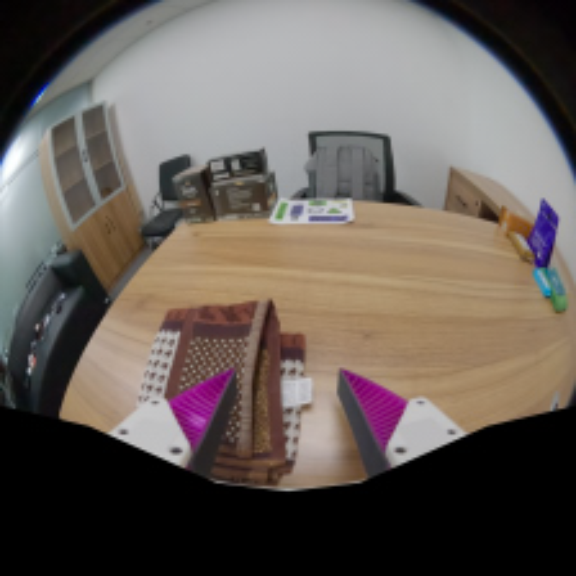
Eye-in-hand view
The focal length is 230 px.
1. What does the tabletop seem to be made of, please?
Wood or wood laminate
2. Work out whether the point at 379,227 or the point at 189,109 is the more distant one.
point at 189,109
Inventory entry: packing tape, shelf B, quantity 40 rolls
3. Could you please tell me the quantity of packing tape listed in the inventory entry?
40 rolls
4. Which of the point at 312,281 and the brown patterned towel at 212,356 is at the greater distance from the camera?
point at 312,281
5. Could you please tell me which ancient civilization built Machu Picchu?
Machu Picchu was built by the Inca civilization.
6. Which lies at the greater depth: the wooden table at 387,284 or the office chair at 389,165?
office chair
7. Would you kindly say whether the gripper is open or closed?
The gripper is open.
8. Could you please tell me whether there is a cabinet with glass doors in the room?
Yes, there is.
